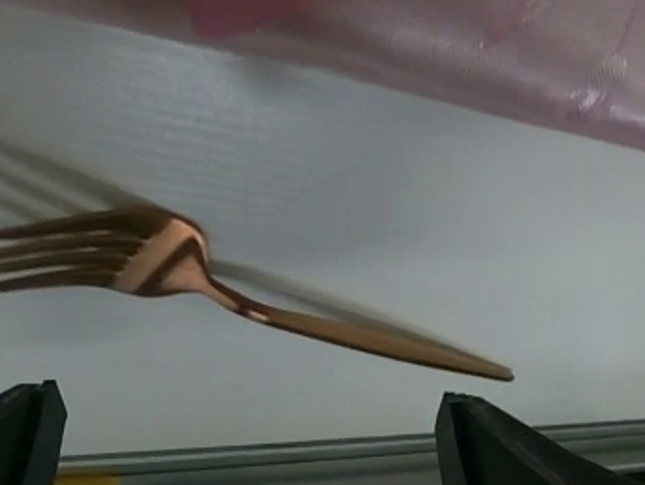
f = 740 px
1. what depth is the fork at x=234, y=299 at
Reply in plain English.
Estimated at 19.4 centimeters.
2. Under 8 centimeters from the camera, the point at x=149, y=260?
No.
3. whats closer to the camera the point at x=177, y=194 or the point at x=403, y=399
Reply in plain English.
Pretty sure it's the point at x=177, y=194.
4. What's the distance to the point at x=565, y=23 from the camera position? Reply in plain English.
Depth: 15.7 centimeters.
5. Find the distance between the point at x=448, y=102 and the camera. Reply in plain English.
The camera is 16.6 centimeters from the point at x=448, y=102.
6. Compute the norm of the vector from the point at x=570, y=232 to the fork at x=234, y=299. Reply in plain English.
My estimate is 10.8 centimeters.
